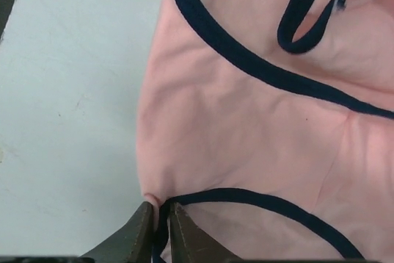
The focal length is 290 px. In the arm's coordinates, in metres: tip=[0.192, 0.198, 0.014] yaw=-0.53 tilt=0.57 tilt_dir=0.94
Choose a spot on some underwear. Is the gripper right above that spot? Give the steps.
Underwear: pixel (255, 137)
Where the gripper would land: (160, 207)
Error right in the picture ≈ 0.046 m
Error up in the picture ≈ 0.036 m
Picture right, in the arm's axes = (cos(yaw), sin(yaw)) = (cos(-0.53), sin(-0.53)) = (0.863, -0.506)
Picture up, in the arm's axes = (-sin(yaw), cos(yaw)) = (0.506, 0.863)
Move = error right × picture right + error up × picture up = 0.046 × (0.863, -0.506) + 0.036 × (0.506, 0.863) = (0.058, 0.008) m
New position = tip + move = (0.192, 0.198) + (0.058, 0.008) = (0.250, 0.206) m
Length of the move = √(0.058² + 0.008²) = 0.059 m
Lined up (within 0.02 m)? 0.059 ≥ 0.02, so no
